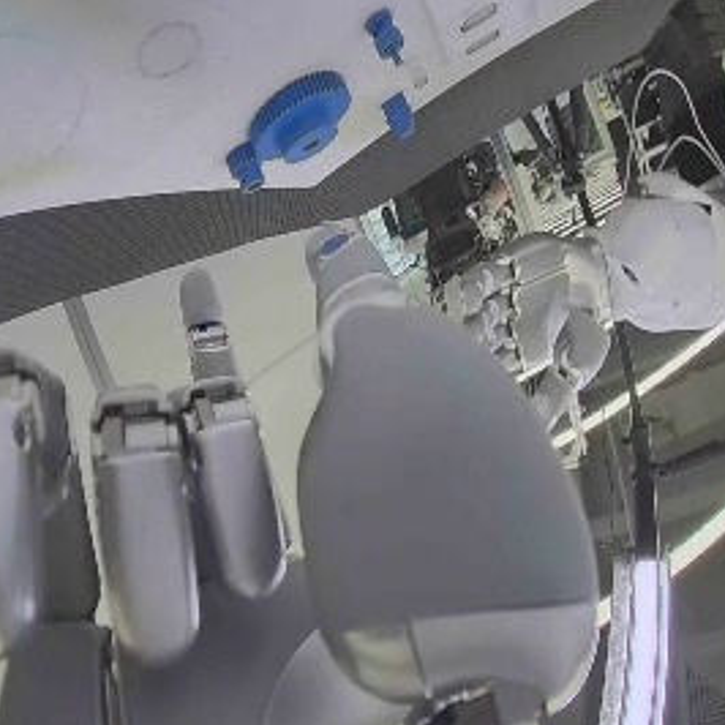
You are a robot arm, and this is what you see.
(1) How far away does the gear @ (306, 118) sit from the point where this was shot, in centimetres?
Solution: 18.1 cm.
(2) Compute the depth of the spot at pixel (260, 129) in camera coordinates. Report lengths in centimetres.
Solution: 17.9 cm.
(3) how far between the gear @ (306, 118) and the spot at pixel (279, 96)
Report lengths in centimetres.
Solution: 1.9 cm.
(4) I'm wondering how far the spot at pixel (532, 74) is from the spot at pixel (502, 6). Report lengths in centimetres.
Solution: 24.3 cm.
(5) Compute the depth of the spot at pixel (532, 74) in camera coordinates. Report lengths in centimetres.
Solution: 36.5 cm.
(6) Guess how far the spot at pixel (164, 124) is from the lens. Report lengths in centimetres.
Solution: 13.5 cm.
